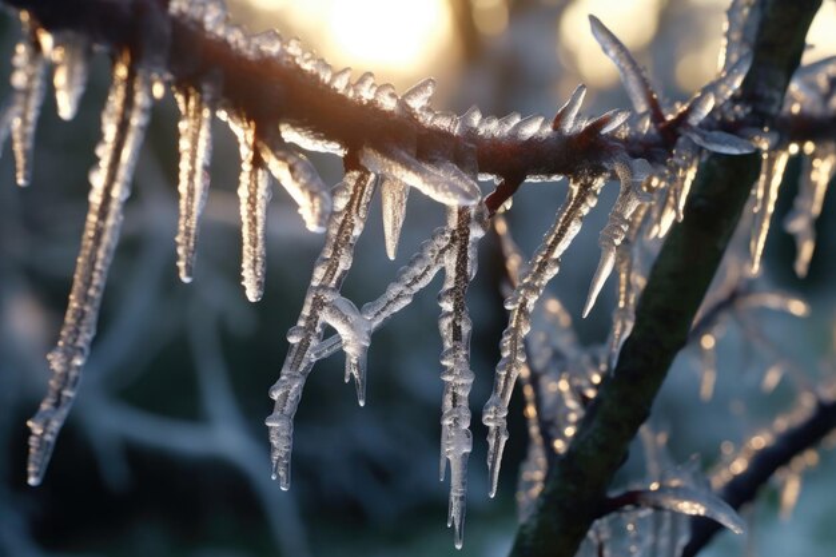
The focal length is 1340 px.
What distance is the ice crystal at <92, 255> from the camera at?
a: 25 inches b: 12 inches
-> b
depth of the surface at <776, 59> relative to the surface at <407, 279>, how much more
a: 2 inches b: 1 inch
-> a
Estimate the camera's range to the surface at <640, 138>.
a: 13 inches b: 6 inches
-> a
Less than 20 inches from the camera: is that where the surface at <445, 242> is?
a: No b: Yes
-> b
